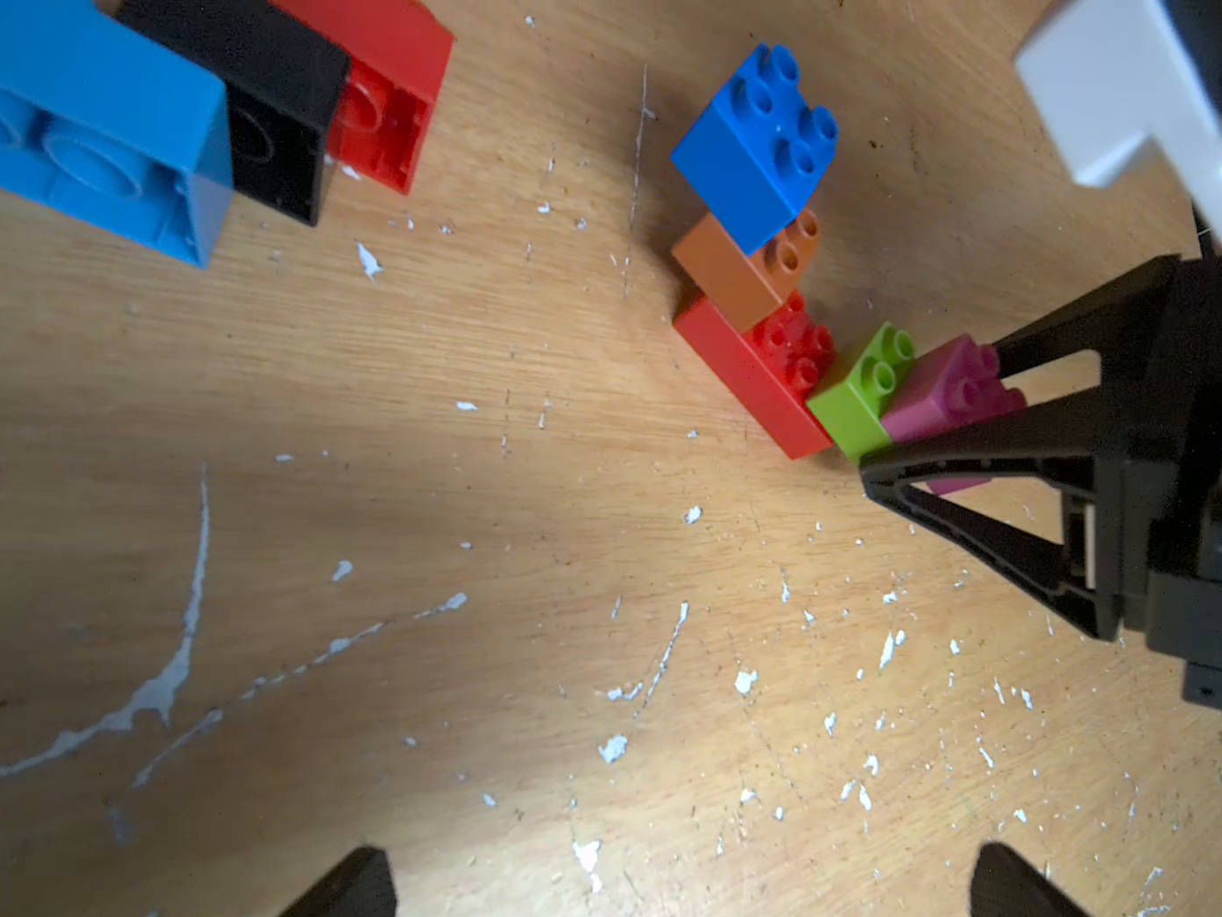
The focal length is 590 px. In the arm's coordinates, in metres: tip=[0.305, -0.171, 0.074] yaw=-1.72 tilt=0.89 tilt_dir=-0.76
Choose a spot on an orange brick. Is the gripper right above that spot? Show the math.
Orange brick: pixel (745, 284)
Where the gripper would land: (515, 804)
Gap right in the picture ≈ 0.047 m
Gap up in the picture ≈ 0.132 m
Picture right, in the arm's axes = (cos(yaw), sin(yaw)) = (cos(-1.72), sin(-1.72)) = (-0.149, -0.989)
Picture up, in the arm's axes = (-sin(yaw), cos(yaw)) = (0.989, -0.149)
Move = gap right × picture right + gap up × picture up = 0.047 × (-0.149, -0.989) + 0.132 × (0.989, -0.149) = (0.124, -0.066) m
Goal = tip + move = (0.305, -0.171) + (0.124, -0.066) = (0.429, -0.237) m
Length of the move = √(0.124² + (-0.066)²) = 0.140 m
Lined up (within 0.02 m)? 0.140 ≥ 0.02, so no
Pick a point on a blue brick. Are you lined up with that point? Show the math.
Blue brick: pixel (757, 152)
Where the gripper would land: (515, 804)
Gap right in the picture ≈ 0.029 m
Gap up in the picture ≈ 0.145 m
Picture right, in the arm's axes = (cos(yaw), sin(yaw)) = (cos(-1.72), sin(-1.72)) = (-0.149, -0.989)
Picture up, in the arm's axes = (-sin(yaw), cos(yaw)) = (0.989, -0.149)
Move = gap right × picture right + gap up × picture up = 0.029 × (-0.149, -0.989) + 0.145 × (0.989, -0.149) = (0.139, -0.050) m
Goal = tip + move = (0.305, -0.171) + (0.139, -0.050) = (0.444, -0.221) m
Length of the move = √(0.139² + (-0.050)²) = 0.148 m
Lined up (within 0.02 m)? 0.148 ≥ 0.02, so no
